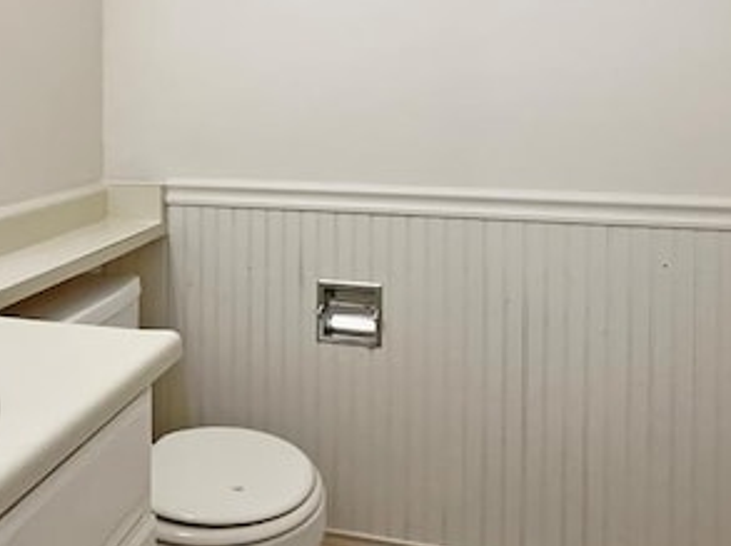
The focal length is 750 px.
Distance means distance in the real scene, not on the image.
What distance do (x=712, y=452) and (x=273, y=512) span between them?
1.00 metres

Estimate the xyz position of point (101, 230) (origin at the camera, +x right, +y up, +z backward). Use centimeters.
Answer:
(-65, 11, -180)

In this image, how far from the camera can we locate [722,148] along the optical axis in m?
1.68

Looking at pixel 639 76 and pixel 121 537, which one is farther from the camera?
pixel 639 76

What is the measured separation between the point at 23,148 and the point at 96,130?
312 millimetres

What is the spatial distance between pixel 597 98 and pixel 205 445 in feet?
3.78

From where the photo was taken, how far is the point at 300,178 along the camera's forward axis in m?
1.86

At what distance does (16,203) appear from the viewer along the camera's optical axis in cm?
161

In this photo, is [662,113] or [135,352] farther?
[662,113]

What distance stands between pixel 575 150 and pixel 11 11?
4.27 ft

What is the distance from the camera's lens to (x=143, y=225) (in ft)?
6.08

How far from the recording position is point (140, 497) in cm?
101

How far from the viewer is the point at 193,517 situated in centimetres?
136

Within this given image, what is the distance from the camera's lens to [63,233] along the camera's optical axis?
1.73 meters

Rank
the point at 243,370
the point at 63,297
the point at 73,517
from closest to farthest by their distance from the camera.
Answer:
the point at 73,517
the point at 63,297
the point at 243,370

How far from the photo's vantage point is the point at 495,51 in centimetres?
172

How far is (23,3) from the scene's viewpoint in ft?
5.12

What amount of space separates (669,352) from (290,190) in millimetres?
936

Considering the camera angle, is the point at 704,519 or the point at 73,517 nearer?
the point at 73,517

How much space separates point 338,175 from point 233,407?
26.2 inches

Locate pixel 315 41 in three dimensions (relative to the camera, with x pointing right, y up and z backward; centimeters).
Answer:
(-13, 58, -179)

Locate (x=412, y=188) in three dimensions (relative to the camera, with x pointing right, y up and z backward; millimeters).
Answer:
(109, 212, -1808)

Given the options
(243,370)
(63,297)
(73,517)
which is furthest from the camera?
(243,370)
